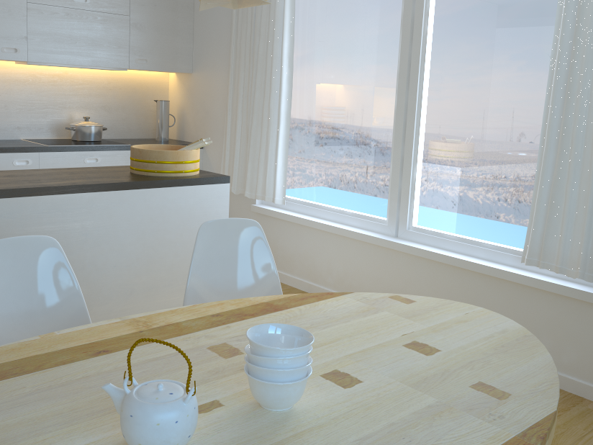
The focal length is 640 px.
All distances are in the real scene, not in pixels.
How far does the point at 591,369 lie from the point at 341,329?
6.09ft

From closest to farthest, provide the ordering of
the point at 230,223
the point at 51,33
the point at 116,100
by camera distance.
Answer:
the point at 230,223, the point at 51,33, the point at 116,100

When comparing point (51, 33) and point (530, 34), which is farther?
point (51, 33)

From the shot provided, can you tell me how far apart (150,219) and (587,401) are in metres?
2.34

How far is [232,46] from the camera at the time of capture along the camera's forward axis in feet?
16.2

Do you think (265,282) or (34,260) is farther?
(265,282)

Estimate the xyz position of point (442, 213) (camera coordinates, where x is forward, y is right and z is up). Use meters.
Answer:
(3.83, 0.88, 0.05)

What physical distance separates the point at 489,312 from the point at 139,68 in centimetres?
392

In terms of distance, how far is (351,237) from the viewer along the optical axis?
4213 millimetres

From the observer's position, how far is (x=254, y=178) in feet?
15.7

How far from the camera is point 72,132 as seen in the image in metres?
5.12

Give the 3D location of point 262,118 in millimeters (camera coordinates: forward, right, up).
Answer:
(4696, -253, 772)

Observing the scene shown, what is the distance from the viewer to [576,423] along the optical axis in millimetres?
2934

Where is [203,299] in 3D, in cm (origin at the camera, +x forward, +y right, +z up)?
(253, -37, -30)

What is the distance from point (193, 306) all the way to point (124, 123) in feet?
12.8

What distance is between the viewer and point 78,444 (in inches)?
49.0

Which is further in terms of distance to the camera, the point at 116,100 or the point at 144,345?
the point at 116,100

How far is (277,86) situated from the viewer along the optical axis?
460 cm

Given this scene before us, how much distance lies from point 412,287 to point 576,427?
1.28 metres

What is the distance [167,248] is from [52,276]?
1148 millimetres

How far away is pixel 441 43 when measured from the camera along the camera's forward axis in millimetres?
3708

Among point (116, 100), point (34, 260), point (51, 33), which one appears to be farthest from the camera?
point (116, 100)

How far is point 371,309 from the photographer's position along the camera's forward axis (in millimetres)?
2108
